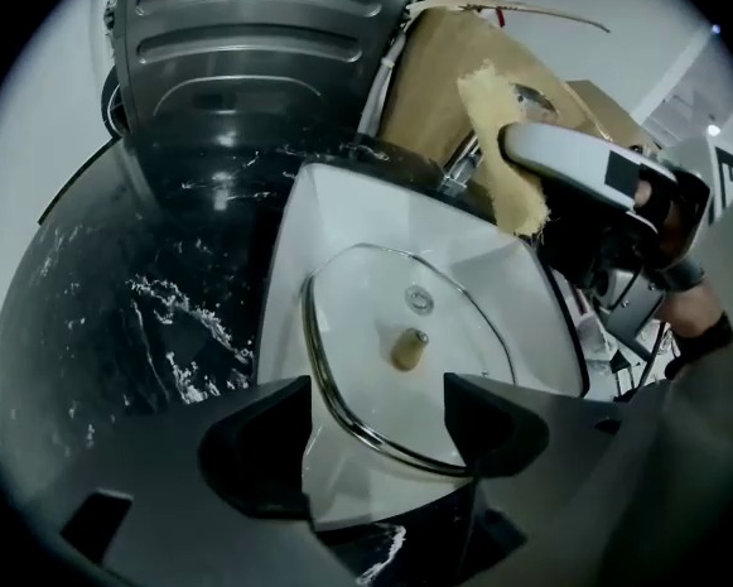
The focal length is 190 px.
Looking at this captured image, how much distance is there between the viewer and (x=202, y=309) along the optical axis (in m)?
0.08

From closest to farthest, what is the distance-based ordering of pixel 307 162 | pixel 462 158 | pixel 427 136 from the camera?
1. pixel 307 162
2. pixel 462 158
3. pixel 427 136

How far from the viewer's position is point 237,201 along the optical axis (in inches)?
4.52

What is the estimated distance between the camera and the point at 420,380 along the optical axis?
23.6cm

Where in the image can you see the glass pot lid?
(360, 313)

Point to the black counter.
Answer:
(163,304)

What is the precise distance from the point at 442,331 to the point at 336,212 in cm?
25.3

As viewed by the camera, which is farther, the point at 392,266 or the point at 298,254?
the point at 392,266

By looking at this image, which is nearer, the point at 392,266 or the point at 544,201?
the point at 544,201

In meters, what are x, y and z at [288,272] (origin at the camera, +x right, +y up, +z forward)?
(-0.067, 0.018, 0.156)

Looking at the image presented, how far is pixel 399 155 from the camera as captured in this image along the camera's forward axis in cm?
24.1

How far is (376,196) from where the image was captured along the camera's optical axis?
23.7 centimetres

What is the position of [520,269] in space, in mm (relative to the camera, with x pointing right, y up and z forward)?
(311, 47, 317)

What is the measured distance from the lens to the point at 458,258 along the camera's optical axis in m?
0.35

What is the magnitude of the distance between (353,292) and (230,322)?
18.4 centimetres

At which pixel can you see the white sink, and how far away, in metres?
(305, 211), 0.200 metres

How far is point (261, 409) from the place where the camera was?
0.172ft

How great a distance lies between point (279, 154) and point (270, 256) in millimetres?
129

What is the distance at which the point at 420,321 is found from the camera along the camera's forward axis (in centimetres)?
30.5

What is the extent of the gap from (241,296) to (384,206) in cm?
22.1
